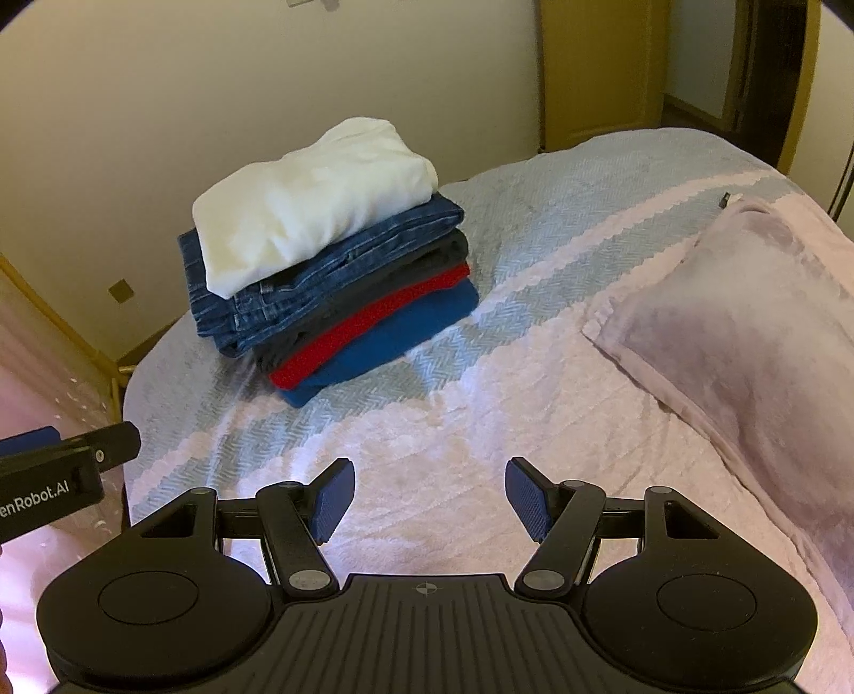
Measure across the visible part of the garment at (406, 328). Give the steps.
Physical size ≈ 29.7 cm
Opposite edges: (285, 400), (474, 288)
Size in pixels = sqrt((474 - 285)^2 + (400 - 288)^2) = 220 px
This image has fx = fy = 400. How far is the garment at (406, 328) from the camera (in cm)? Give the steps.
Depth = focal length * physical size / size in pixels = 400 * 29.7 / 220 = 54.0 cm
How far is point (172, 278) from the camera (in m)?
1.358
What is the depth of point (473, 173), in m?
1.657
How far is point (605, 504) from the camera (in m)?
0.086
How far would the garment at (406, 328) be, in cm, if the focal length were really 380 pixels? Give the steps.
Depth = focal length * physical size / size in pixels = 380 * 29.7 / 220 = 51.3 cm
